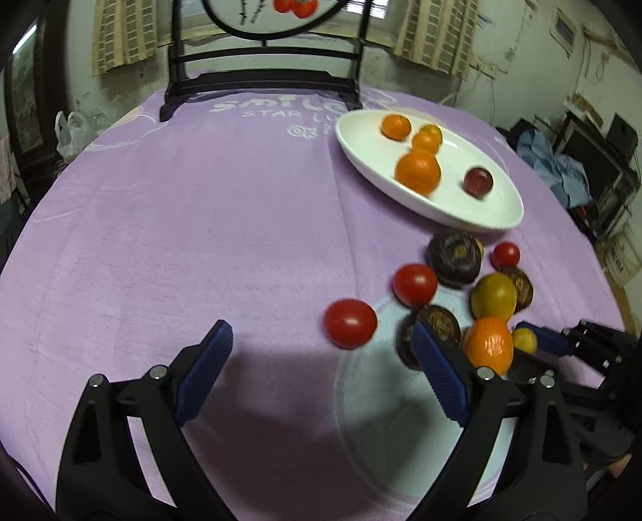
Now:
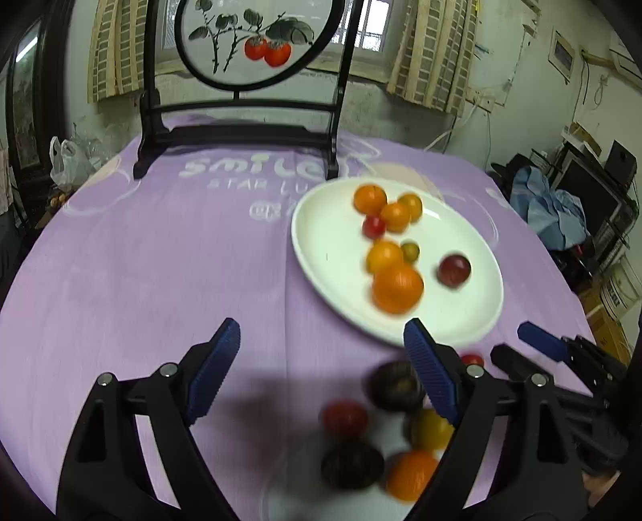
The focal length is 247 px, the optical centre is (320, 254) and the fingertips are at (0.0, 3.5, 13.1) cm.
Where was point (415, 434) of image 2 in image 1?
[479, 300]
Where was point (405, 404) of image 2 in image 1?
[463, 274]
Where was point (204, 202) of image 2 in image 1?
[242, 126]
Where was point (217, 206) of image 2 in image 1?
[255, 128]
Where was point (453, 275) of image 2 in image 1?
[478, 184]
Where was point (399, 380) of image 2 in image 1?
[455, 246]
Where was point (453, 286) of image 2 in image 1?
[479, 196]
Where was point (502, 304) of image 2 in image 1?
[523, 214]
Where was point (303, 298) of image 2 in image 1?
[353, 192]
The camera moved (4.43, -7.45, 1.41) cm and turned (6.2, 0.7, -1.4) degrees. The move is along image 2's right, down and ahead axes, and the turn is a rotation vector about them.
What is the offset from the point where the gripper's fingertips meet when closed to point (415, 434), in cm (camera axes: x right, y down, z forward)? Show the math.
Match in image 1: (479, 300)
Lens distortion: too large to triangulate
Estimated depth ~ 12.8 cm
Right of the camera ~ 6.6 cm
Down from the camera ~ 12.5 cm
From the fingertips = (right, down, depth) - fingertips = (6.6, 12.5, 12.8) - (0.0, 3.5, 13.1) = (6.6, 9.0, -0.3) cm
Would the fingertips close on that exact spot? no
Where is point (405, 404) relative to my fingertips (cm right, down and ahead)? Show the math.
Match in image 1: (463, 274)
Lens distortion: too large to triangulate
Estimated depth ~ 14.4 cm
Right of the camera ~ 6.1 cm
Down from the camera ~ 10.7 cm
From the fingertips = (right, down, depth) - fingertips = (6.1, 10.7, 14.4) - (0.0, 3.5, 13.1) = (6.1, 7.2, 1.3) cm
Would the fingertips close on that exact spot? no
